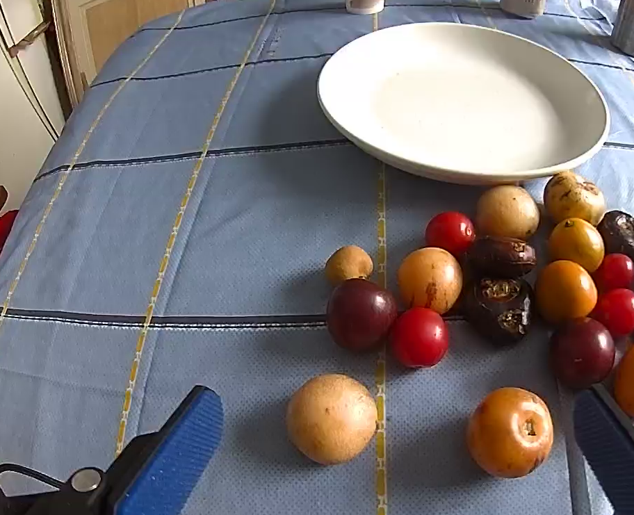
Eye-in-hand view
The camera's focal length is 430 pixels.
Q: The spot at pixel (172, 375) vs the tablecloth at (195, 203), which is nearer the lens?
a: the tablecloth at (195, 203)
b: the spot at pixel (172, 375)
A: b
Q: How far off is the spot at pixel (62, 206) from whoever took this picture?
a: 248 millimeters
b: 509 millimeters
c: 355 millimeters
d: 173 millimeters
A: c
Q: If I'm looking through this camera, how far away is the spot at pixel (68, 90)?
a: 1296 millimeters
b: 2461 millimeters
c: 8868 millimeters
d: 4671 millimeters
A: a
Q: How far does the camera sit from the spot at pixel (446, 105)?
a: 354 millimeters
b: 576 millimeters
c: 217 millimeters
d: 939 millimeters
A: a
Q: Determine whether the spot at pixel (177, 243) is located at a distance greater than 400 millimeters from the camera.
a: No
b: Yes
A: a
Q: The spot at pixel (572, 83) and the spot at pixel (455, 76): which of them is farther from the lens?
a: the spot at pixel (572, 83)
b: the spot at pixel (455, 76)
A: b
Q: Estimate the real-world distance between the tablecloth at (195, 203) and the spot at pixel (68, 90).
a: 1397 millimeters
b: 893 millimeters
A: a
